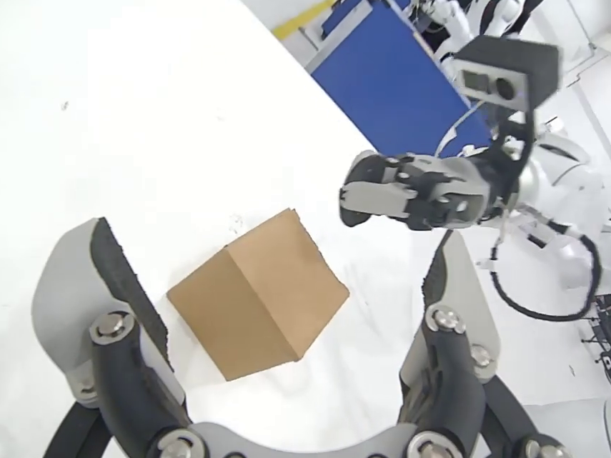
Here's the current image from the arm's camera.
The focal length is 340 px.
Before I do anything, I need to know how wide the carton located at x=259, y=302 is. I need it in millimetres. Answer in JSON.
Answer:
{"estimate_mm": 107}
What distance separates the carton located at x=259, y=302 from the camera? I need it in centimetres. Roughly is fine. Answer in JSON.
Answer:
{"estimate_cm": 20}
